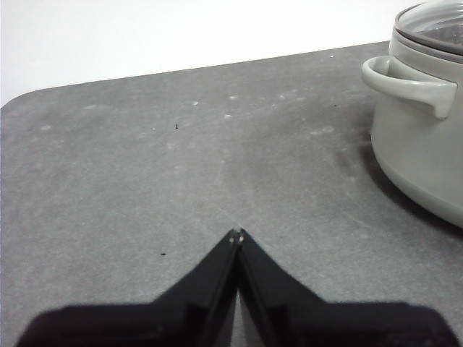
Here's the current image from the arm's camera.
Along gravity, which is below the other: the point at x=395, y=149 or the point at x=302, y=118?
point at x=302, y=118
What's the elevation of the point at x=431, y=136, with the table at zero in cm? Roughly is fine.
8
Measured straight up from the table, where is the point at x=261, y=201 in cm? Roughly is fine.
0
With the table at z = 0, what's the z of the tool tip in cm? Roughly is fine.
10
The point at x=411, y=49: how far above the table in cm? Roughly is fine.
13
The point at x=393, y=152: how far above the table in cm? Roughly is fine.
5
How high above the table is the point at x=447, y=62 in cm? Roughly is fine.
13
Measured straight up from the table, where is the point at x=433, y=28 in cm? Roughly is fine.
12
